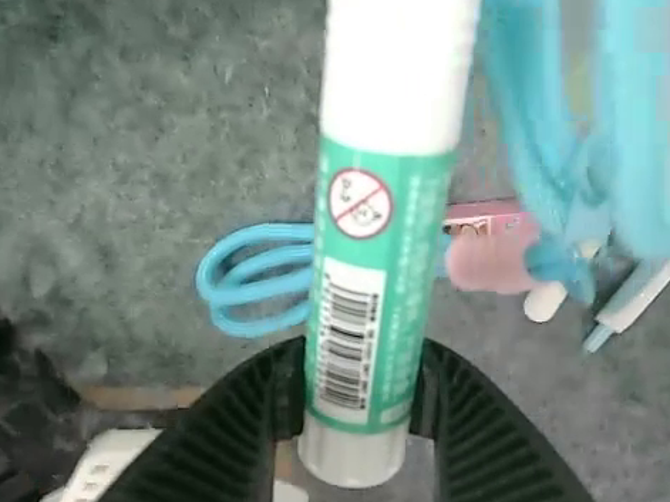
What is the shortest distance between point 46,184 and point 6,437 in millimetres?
95

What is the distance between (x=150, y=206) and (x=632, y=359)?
7.21 inches

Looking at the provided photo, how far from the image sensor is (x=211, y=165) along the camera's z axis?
0.217 meters

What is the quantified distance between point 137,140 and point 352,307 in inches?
5.24

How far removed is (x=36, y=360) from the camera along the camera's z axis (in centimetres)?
24.1

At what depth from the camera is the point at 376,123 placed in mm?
94

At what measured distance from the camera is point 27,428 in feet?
0.800

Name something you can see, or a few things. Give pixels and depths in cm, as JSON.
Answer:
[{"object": "green glue stick", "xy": [386, 172], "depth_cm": 9.6}]

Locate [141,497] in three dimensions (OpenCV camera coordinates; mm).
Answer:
(-26, 33, 89)

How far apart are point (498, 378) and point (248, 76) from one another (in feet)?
0.462

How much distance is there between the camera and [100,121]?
0.214 meters

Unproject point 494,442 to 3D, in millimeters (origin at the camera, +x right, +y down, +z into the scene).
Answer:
(25, 30, 99)

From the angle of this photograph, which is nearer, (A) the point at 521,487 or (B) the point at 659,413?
(A) the point at 521,487

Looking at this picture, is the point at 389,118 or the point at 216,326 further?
the point at 216,326

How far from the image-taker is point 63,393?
246 mm

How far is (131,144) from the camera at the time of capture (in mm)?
216

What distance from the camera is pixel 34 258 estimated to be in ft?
0.761
